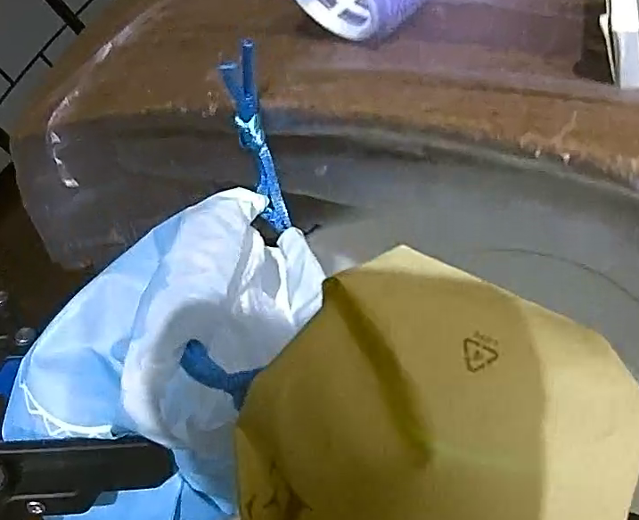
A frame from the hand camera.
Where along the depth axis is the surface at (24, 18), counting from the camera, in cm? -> It's about 247.2 cm away.
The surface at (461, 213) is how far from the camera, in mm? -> Its depth is about 129 mm.
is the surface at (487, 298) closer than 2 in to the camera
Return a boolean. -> False
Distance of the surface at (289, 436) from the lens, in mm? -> It's 84 mm away.
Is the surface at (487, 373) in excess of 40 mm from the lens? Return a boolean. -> True
